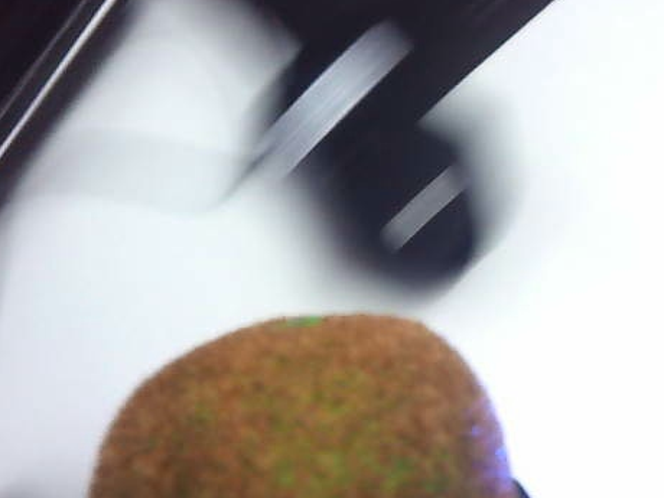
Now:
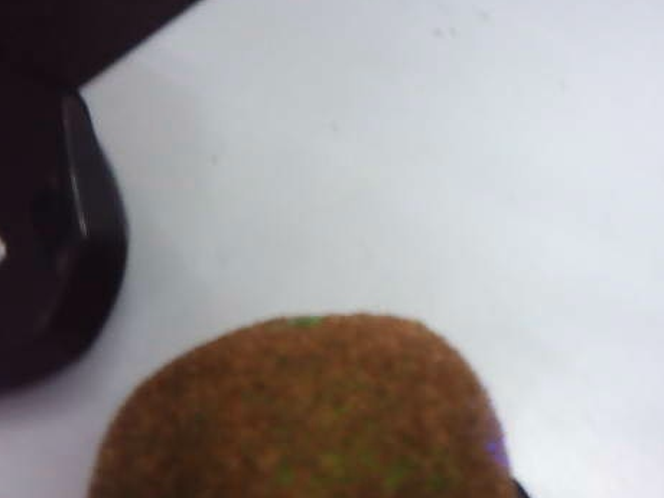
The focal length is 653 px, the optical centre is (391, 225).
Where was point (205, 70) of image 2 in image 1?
[491, 111]
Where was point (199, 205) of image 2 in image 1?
[497, 199]
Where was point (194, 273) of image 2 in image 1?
[498, 240]
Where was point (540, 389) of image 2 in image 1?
out of view
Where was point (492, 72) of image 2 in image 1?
out of view
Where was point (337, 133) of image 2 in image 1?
[580, 153]
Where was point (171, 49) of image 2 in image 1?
[468, 99]
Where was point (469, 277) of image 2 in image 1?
out of view
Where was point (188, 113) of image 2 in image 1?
[483, 140]
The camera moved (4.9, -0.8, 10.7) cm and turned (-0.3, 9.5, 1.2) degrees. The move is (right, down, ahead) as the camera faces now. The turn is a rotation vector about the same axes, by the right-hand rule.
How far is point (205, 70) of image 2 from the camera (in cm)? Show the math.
In image 1: (491, 111)
Lens distortion: small
With the camera's turn undone = (491, 111) rotated by (0.3, -9.5, -1.2) degrees = (380, 108)
Parallax in x = 380 - 205 = 175 px
Pixels from centre = 380 - 391 = -11 px
Depth = (focal length * move right - pixels from centre * move ahead) / parallax = (653 * 4.9 - (-11) * 10.7) / 175 = (3199.7 - (-117.7)) / 175 = 3317.4 / 175 = 19.0 cm
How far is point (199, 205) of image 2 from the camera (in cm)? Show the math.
In image 1: (497, 199)
Lens distortion: small
With the camera's turn undone = (497, 199) rotated by (0.3, -9.5, -1.2) degrees = (387, 195)
Parallax in x = 387 - 199 = 188 px
Pixels from centre = 387 - 391 = -4 px
Depth = (focal length * move right - pixels from centre * move ahead) / parallax = (653 * 4.9 - (-4) * 10.7) / 188 = (3199.7 - (-42.8)) / 188 = 3242.5 / 188 = 17.2 cm
